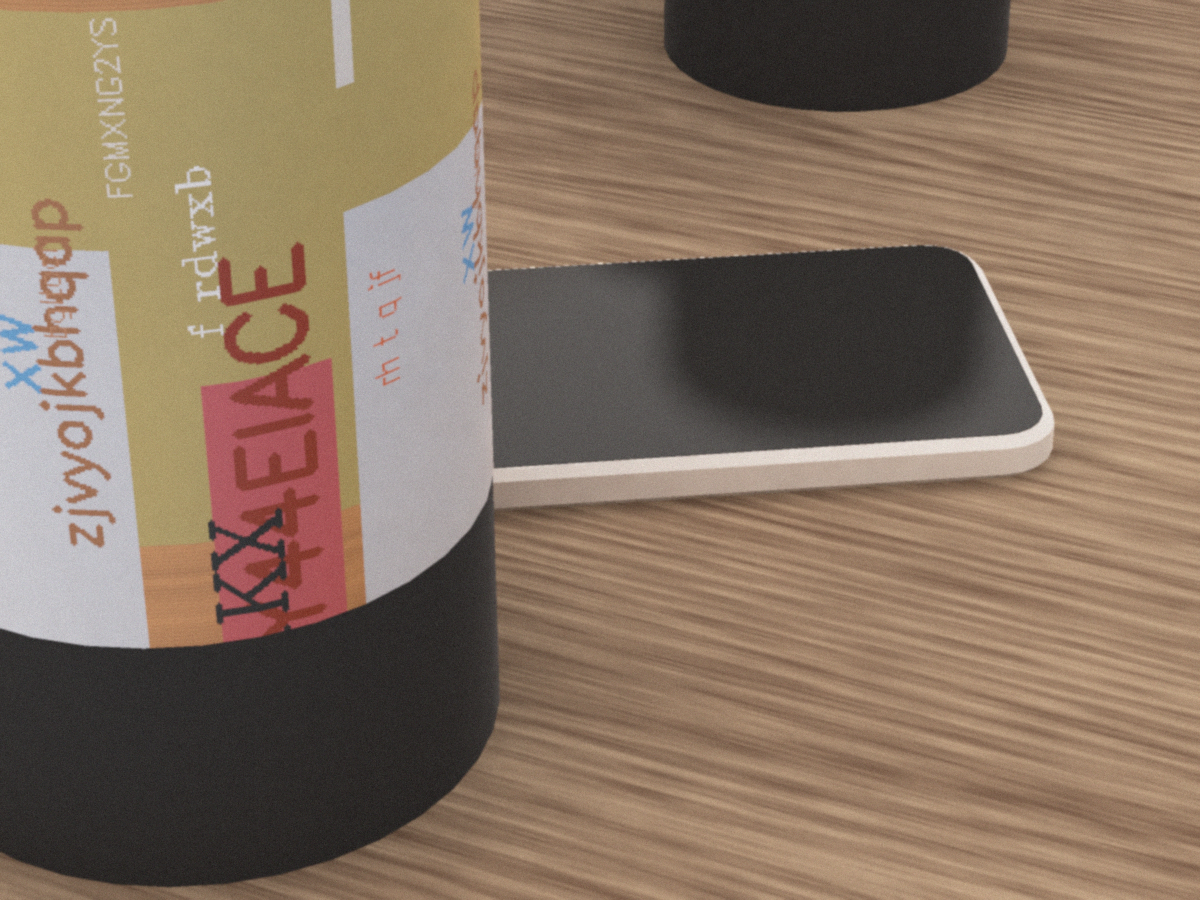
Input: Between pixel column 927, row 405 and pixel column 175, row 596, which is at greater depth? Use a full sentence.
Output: Looking at pixel column 927, row 405 and pixel column 175, row 596, the one further back is pixel column 927, row 405.
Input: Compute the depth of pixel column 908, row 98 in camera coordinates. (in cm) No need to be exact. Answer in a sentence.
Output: The distance between the camera and pixel column 908, row 98 comes out to 63 cm.
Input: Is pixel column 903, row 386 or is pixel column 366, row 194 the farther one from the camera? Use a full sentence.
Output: Comparing pixel column 903, row 386 with pixel column 366, row 194, the object at greater depth is pixel column 903, row 386.
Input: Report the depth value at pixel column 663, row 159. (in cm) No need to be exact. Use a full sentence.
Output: Pixel column 663, row 159 lies at roughly 61 cm from the camera.
